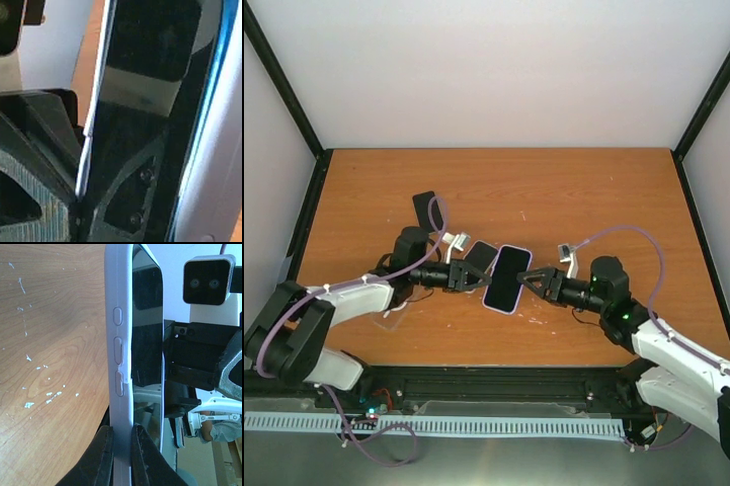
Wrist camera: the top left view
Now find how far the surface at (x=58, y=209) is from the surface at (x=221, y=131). 8.4 centimeters.
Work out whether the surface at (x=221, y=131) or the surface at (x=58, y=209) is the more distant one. The surface at (x=58, y=209).
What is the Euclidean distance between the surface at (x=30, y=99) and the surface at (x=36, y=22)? 3.8 centimeters.
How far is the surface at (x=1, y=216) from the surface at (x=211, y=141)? 13.0 centimeters.
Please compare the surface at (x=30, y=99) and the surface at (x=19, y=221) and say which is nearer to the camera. The surface at (x=19, y=221).
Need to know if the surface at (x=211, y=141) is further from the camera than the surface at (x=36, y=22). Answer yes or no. No.
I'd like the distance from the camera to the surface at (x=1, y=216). 19.6 centimeters.
